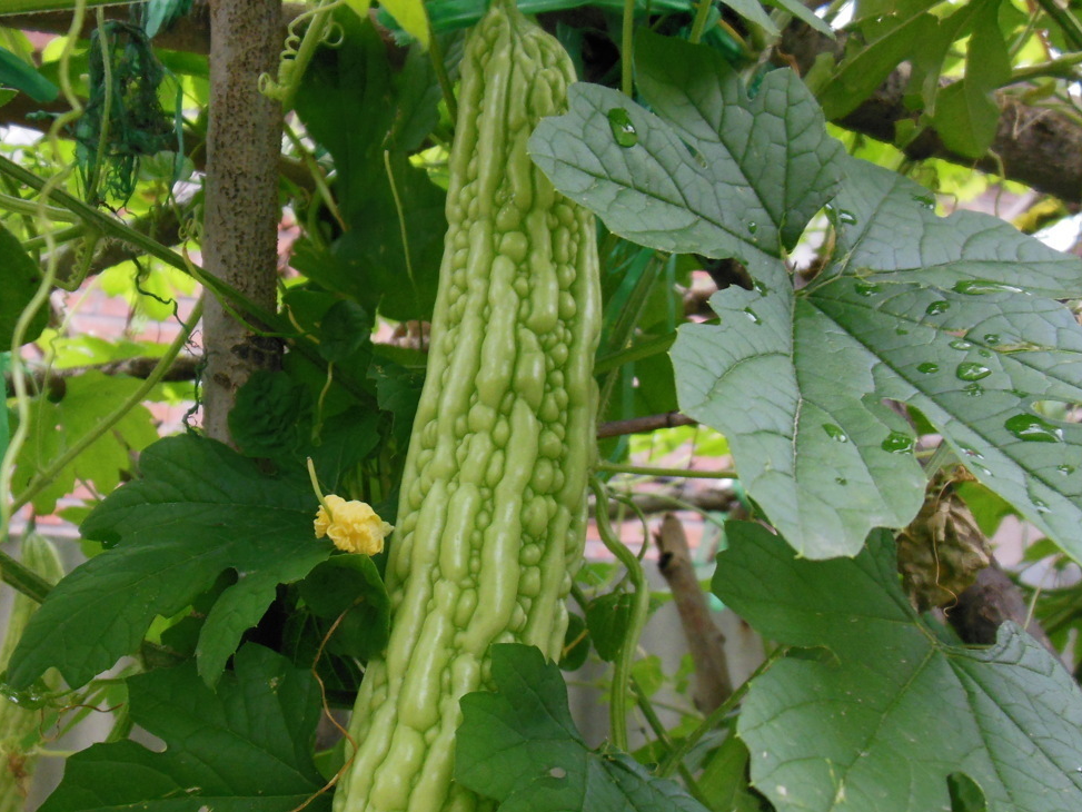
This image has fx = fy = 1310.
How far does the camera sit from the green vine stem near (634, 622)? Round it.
44cm

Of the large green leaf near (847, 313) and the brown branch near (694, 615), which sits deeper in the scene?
the brown branch

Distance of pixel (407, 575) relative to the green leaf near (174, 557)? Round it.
7cm

